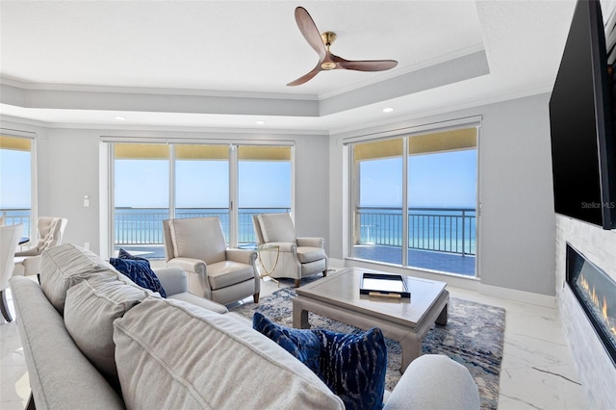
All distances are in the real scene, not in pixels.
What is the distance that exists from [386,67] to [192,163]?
3.69 metres

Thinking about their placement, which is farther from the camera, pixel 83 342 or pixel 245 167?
pixel 245 167

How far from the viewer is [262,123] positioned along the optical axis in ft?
14.6

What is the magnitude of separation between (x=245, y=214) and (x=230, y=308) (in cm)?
283

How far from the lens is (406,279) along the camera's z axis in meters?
2.54

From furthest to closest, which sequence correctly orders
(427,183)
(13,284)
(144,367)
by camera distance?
1. (427,183)
2. (13,284)
3. (144,367)

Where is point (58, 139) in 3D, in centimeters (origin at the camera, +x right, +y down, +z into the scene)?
(-382, -101, 438)

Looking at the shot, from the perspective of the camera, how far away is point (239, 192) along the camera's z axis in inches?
194

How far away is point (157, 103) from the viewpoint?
12.5 ft

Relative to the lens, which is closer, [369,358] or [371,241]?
[369,358]

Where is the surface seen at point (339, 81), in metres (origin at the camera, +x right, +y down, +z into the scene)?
(0.39, -1.55, 3.58)

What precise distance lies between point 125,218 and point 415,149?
219 inches

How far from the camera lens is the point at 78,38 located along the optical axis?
2.59m

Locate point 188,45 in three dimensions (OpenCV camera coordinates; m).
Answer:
(-1.14, -1.52, 2.73)

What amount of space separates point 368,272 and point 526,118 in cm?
244

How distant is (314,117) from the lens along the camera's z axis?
4.14m

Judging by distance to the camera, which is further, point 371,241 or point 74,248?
point 371,241

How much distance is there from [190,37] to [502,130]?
3429 millimetres

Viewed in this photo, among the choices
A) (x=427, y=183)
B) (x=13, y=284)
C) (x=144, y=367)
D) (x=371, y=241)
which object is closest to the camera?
(x=144, y=367)

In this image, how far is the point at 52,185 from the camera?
4.39 meters

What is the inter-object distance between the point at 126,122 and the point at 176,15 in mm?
2700

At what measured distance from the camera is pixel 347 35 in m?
2.57

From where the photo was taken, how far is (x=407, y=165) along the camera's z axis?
4203 millimetres
